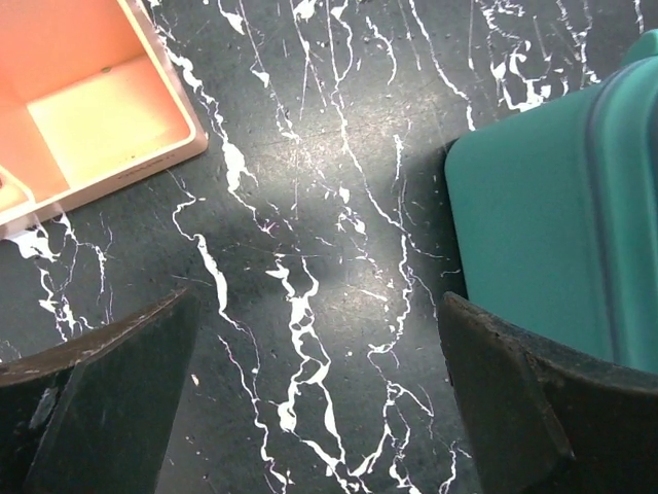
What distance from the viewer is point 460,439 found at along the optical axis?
0.278 m

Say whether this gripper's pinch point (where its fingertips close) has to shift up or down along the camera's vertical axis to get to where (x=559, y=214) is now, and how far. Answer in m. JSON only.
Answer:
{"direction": "up", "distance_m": 0.032}

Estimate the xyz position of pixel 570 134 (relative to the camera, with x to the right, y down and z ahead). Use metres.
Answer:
(0.085, -0.039, 0.136)

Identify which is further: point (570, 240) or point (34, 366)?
point (570, 240)

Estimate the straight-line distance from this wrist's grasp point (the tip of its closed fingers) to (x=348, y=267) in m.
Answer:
0.106

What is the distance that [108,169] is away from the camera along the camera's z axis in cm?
22.5

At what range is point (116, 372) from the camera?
0.091 m

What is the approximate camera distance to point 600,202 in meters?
0.129

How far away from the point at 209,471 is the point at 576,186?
0.853 feet

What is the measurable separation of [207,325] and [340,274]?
8.8cm

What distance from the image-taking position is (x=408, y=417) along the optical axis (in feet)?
0.889

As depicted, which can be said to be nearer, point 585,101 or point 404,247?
point 585,101

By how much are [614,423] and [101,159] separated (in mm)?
247

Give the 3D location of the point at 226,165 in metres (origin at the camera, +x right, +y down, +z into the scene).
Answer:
(-0.056, -0.050, 0.237)

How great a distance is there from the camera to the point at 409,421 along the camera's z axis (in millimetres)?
271

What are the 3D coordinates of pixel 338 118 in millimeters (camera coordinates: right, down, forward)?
(10, -78, 241)

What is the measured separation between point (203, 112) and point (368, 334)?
0.553 feet

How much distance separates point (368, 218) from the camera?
251 mm

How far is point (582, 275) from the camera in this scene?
0.147 m

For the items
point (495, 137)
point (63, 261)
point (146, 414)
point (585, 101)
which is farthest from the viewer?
point (63, 261)

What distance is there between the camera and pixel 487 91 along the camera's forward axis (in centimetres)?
25.0

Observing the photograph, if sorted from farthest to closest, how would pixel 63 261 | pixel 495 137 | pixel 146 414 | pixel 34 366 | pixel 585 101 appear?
pixel 63 261 → pixel 495 137 → pixel 585 101 → pixel 146 414 → pixel 34 366

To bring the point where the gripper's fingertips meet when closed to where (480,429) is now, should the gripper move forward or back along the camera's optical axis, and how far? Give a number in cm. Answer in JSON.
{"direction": "back", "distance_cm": 4.1}

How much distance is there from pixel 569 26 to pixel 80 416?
320 mm

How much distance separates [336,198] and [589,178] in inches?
5.53

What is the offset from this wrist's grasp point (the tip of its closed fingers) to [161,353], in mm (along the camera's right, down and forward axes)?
(-44, 11, -33)

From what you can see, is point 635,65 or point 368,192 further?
point 368,192
